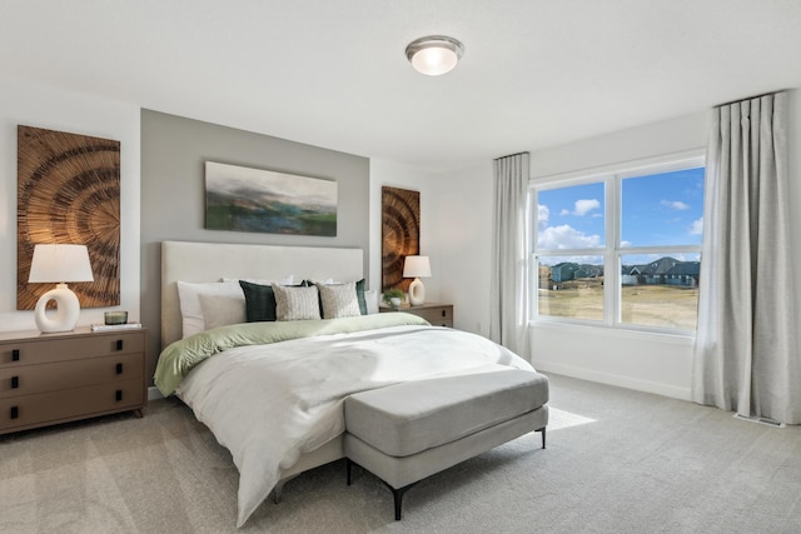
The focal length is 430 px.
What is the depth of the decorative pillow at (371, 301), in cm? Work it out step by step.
Opposite edges: (371, 289), (372, 313)
Actual size ≈ 26.1 cm
Size in pixels = √((372 − 371)² + (313 − 289)²) = 24 px
Depth = focal length × actual size ÷ size in pixels = 430 × 26.1 ÷ 24 = 467.6 cm
